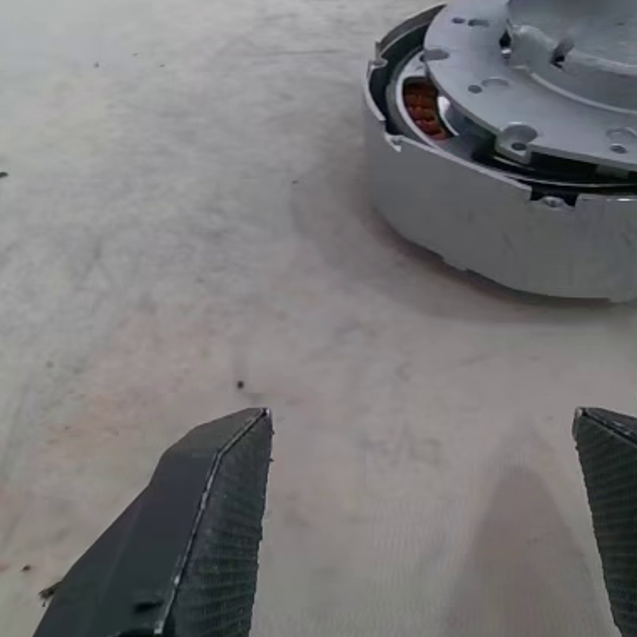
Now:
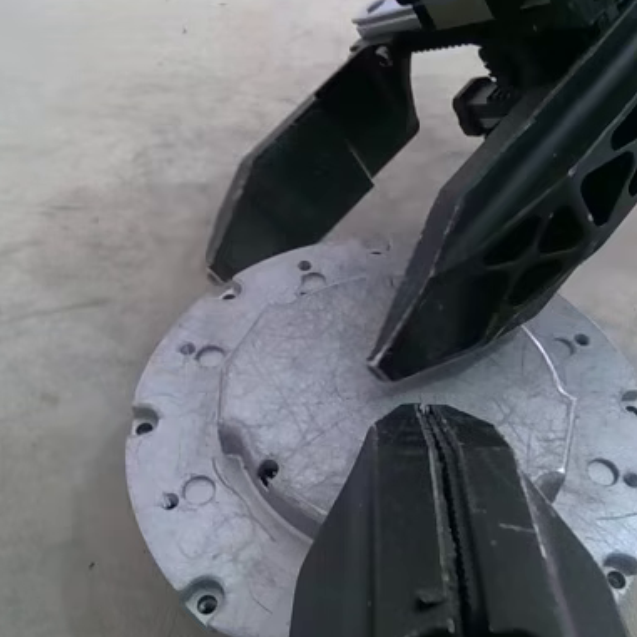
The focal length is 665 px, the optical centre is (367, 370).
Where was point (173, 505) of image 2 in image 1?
moved
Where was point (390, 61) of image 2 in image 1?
out of view
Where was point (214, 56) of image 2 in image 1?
out of view
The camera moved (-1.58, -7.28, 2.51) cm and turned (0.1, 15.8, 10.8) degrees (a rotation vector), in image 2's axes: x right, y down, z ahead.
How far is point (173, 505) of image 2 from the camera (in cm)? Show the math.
Same point in image 1: it moved, so can't triangulate
Estimated depth ≈ 10.9 cm
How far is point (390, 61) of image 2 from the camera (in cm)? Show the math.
Same point in image 1: out of view, so can't triangulate
Estimated depth ≈ 16.6 cm
